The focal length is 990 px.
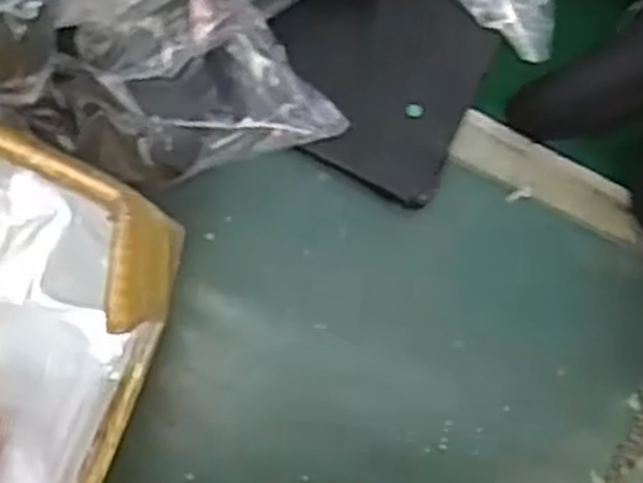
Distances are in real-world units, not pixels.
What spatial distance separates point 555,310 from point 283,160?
0.769ft

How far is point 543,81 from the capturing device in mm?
741

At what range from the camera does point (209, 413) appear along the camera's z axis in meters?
0.73

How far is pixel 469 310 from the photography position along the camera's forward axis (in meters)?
0.74

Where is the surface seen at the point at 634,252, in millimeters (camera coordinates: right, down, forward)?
(238, 8, 731)

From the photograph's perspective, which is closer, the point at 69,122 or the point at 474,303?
the point at 69,122

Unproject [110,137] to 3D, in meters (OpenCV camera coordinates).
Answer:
(-0.130, -0.064, 0.640)

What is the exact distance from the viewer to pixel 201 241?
2.390 ft

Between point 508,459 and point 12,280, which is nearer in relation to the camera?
point 12,280

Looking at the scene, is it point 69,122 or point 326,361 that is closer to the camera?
point 69,122

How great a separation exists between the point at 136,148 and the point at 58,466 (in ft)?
0.70

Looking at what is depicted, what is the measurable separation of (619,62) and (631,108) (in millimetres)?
36

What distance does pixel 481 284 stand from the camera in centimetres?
74.5

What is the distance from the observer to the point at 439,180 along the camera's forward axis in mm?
743

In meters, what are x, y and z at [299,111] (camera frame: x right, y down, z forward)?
(-0.014, -0.091, 0.708)

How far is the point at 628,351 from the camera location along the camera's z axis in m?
0.74

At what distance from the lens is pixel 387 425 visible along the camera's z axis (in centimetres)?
73.9

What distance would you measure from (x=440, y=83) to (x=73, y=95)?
257mm

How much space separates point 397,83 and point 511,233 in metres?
0.14

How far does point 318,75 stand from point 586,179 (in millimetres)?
215

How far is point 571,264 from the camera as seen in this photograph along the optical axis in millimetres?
740
